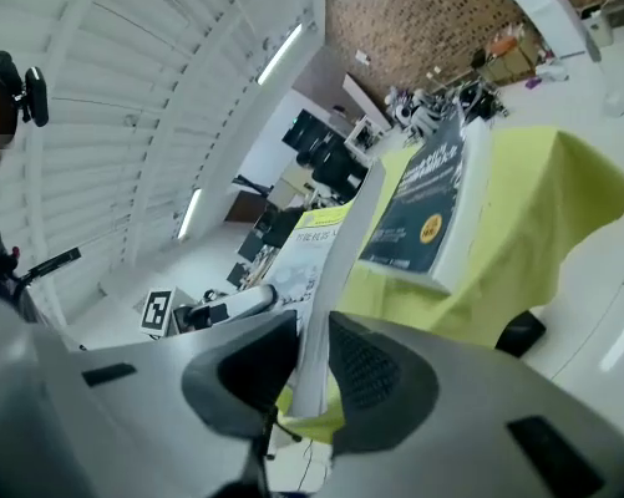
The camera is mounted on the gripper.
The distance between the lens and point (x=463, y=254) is 18.0 centimetres.
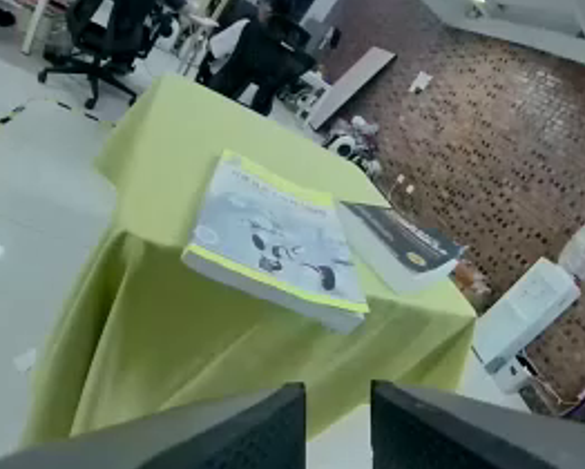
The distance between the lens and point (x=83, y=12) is 164.0 centimetres.
